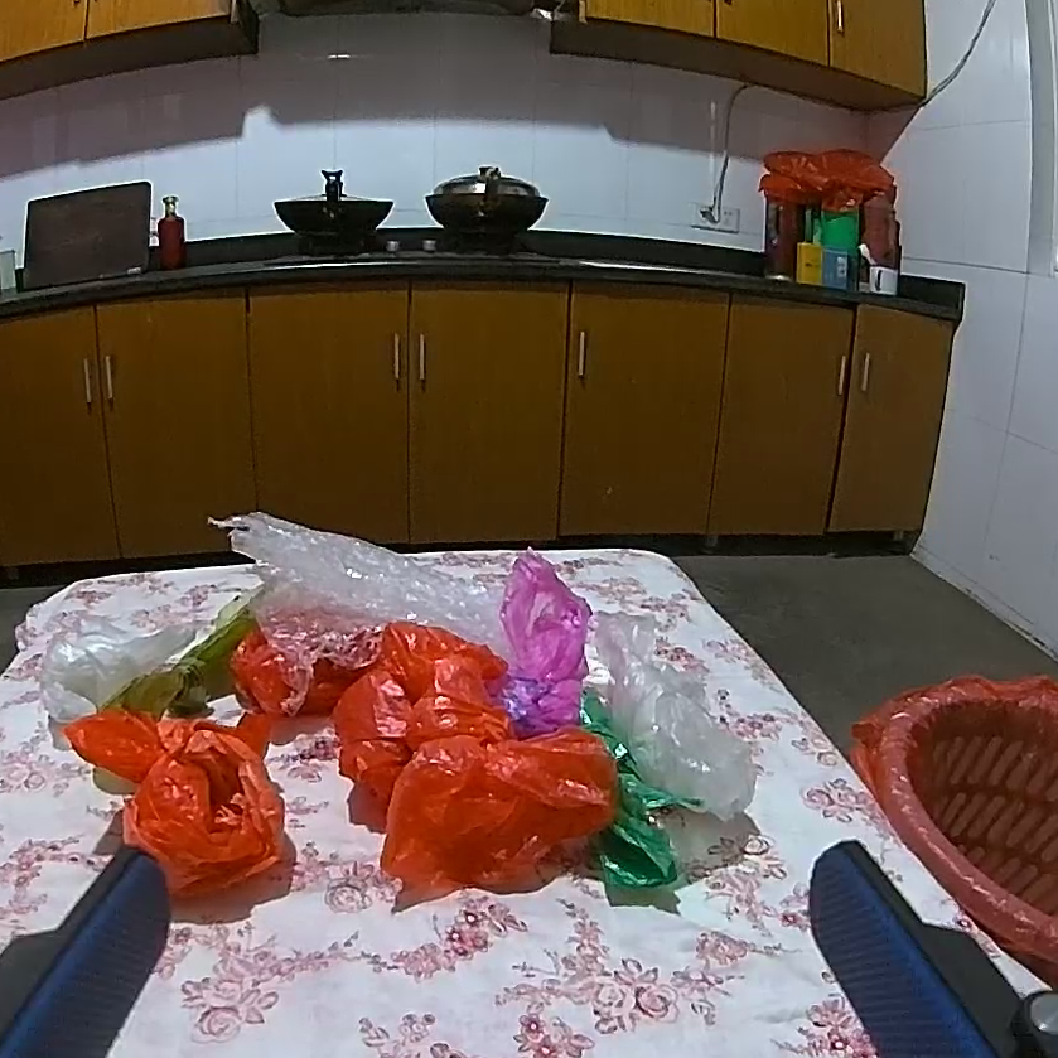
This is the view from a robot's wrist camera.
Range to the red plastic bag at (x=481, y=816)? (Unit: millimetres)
About 332 millimetres.

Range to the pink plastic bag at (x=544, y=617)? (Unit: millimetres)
About 456 millimetres.

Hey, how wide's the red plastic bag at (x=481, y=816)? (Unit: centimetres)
About 6.6 centimetres.

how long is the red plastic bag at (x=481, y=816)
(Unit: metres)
About 0.101 metres.

